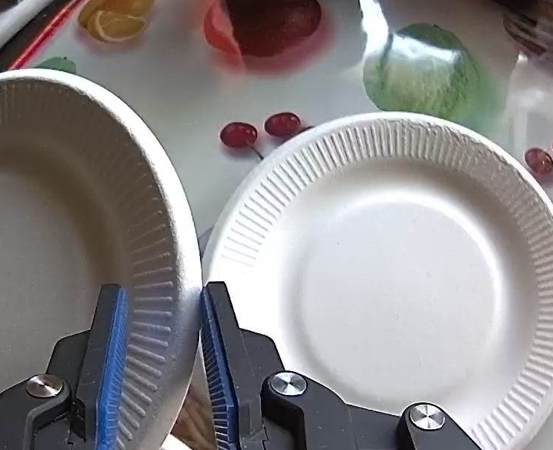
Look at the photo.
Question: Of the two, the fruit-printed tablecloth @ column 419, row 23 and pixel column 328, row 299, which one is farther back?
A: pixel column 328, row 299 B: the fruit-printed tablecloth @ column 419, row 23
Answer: B

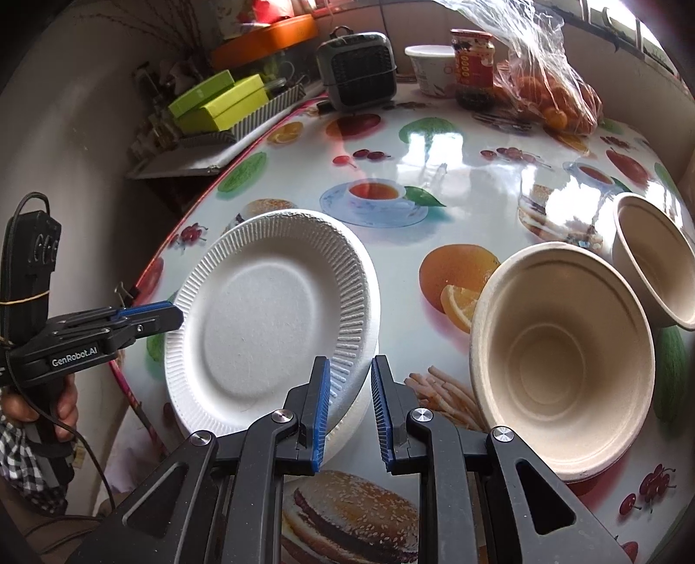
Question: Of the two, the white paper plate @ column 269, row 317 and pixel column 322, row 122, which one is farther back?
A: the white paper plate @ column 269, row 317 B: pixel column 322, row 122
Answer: B

